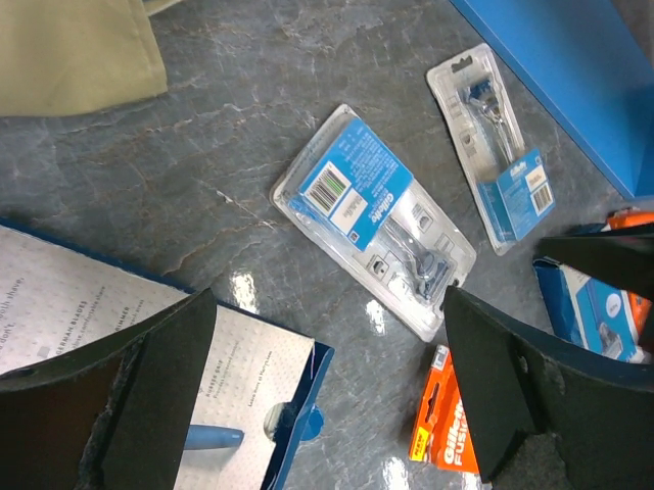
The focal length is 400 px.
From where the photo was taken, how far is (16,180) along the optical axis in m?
0.211

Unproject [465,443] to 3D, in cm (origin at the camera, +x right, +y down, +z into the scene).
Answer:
(11.8, 17.6, 35.3)

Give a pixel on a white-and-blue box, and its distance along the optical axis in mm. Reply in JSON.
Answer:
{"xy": [239, 373], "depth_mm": 240}

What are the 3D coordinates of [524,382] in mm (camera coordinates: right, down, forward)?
(41, 29, 86)

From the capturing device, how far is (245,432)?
0.790 feet

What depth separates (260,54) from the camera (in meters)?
0.282

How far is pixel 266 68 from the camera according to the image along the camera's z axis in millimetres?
285

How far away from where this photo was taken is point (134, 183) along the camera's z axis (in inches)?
9.47

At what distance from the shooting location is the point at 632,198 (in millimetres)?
547

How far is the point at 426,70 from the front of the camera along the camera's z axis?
365 millimetres

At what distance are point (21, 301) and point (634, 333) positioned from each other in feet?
2.020

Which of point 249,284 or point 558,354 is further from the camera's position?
point 249,284

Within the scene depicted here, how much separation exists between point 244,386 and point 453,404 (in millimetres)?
196

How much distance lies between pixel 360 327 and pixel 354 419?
7.4cm

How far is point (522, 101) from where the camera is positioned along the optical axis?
0.439 meters

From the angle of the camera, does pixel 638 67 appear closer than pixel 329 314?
No

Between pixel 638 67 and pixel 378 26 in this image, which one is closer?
pixel 378 26

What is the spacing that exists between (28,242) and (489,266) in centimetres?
37.5
